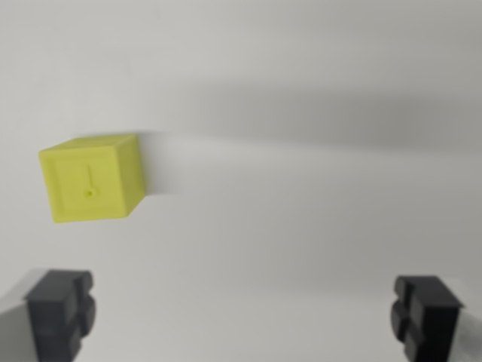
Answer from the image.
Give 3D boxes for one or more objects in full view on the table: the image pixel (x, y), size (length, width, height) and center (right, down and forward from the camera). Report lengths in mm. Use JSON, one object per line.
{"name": "yellow cube", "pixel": [95, 178], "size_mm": [57, 55, 53], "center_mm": [-110, -6, 298]}

